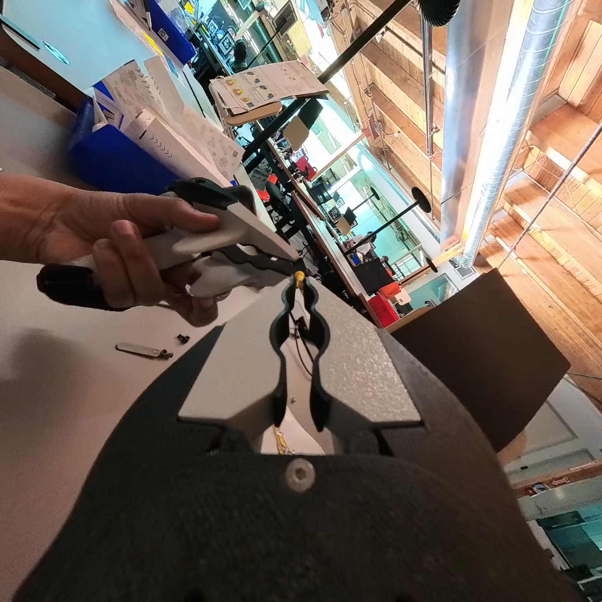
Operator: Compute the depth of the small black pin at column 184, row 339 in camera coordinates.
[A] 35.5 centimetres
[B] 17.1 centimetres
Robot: A
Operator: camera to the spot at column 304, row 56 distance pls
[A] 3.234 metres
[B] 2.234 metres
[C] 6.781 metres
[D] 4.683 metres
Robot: D
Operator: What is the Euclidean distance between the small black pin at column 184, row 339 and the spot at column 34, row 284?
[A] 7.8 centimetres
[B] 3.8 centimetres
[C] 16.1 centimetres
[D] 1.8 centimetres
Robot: C
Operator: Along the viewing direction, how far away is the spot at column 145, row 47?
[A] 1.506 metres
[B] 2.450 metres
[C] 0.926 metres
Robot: C
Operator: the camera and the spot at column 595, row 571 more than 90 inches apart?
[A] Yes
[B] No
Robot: A
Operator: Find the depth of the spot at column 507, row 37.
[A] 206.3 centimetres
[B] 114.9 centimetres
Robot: A
